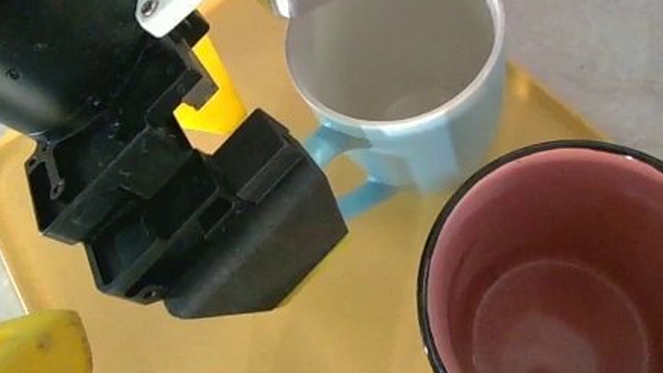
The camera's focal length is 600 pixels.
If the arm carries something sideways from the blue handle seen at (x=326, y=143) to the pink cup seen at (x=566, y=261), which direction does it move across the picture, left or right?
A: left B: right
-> B
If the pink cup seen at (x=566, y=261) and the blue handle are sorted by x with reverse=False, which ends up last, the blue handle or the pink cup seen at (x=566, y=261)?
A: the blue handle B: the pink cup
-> B
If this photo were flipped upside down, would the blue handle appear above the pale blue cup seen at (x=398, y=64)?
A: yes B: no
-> A
